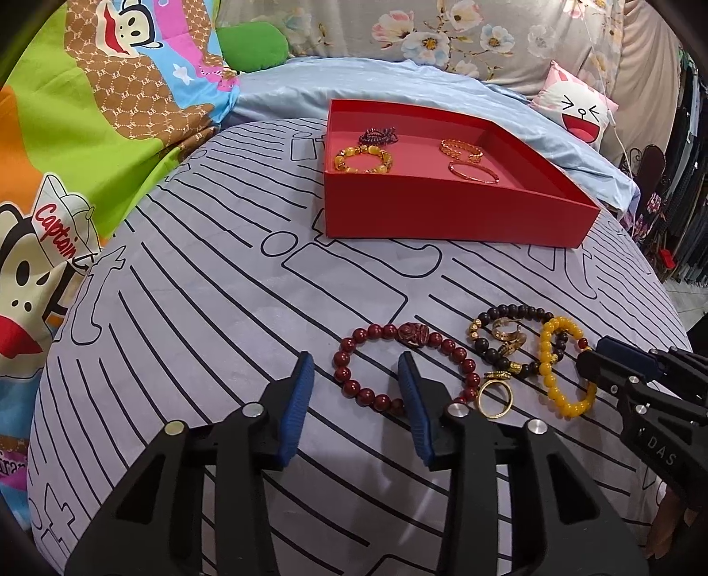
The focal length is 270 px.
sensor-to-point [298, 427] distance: 83 millimeters
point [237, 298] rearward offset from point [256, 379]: 28 millimeters
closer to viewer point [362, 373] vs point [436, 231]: point [362, 373]
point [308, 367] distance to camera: 110 millimeters
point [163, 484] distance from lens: 41 millimeters
